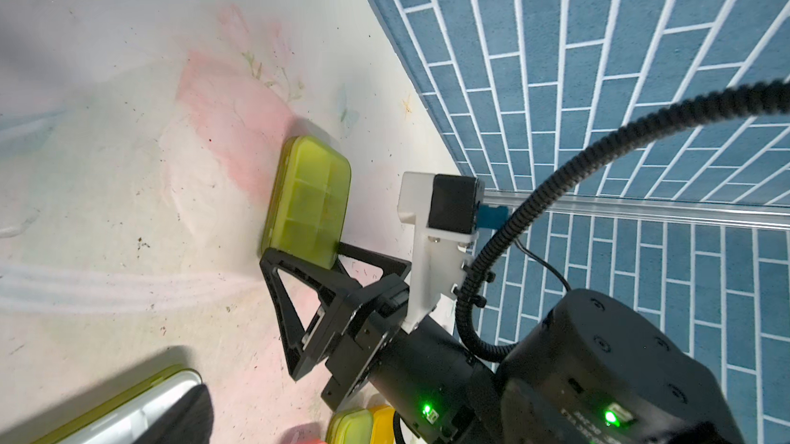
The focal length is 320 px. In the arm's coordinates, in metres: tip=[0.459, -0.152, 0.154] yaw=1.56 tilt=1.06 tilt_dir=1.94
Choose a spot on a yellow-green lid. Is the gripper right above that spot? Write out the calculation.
Yellow-green lid: pixel (306, 217)
Going straight down, the gripper lands at: (128, 290)
Gap right in the picture ≈ 0.118 m
Gap up in the picture ≈ 0.019 m
Picture right, in the arm's axes = (cos(yaw), sin(yaw)) = (cos(1.56), sin(1.56)) = (0.011, 1.000)
Picture up, in the arm's axes = (-sin(yaw), cos(yaw)) = (-1.000, 0.011)
Move = gap right × picture right + gap up × picture up = 0.118 × (0.011, 1.000) + 0.019 × (-1.000, 0.011) = (-0.018, 0.118) m
New position = tip + move = (0.459, -0.152) + (-0.018, 0.118) = (0.441, -0.034) m
Length of the move = √((-0.018)² + 0.118²) = 0.119 m
Lined up (within 0.02 m)? 0.119 ≥ 0.02, so no
